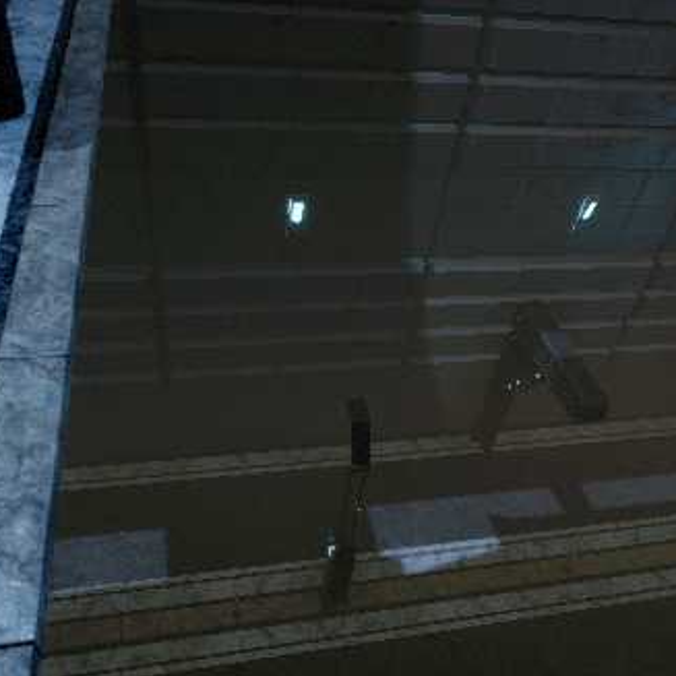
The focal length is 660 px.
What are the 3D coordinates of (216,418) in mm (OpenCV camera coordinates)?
(-3176, 2158, 17079)

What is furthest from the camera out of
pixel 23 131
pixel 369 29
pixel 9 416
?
pixel 369 29

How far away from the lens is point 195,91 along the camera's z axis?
11663 millimetres

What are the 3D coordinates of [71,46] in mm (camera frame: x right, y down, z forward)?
(-2136, -2304, 5515)

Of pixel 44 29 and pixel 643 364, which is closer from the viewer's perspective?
pixel 44 29

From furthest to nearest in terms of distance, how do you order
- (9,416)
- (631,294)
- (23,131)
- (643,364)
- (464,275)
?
1. (643,364)
2. (631,294)
3. (464,275)
4. (23,131)
5. (9,416)

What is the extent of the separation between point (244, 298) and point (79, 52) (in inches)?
365

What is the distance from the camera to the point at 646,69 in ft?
43.1

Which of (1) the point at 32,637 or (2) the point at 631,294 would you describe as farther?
(2) the point at 631,294

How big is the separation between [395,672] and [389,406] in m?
6.94

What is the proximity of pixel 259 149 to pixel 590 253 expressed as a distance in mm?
8421

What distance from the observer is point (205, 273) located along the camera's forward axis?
14065mm

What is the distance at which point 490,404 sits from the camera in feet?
59.7

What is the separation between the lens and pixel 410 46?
11.9m

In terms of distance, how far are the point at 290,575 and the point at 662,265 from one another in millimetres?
11836

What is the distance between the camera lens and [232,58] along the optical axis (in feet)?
37.7

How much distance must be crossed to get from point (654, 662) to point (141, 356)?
13.6 meters

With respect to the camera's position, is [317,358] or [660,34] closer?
[660,34]

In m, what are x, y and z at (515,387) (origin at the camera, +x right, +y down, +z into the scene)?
(4.58, 1.34, 17.03)

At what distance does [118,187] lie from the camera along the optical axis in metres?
12.7

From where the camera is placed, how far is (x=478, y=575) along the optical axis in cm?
1576

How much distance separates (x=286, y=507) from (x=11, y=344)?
14.6m

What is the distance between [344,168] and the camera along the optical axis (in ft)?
43.9
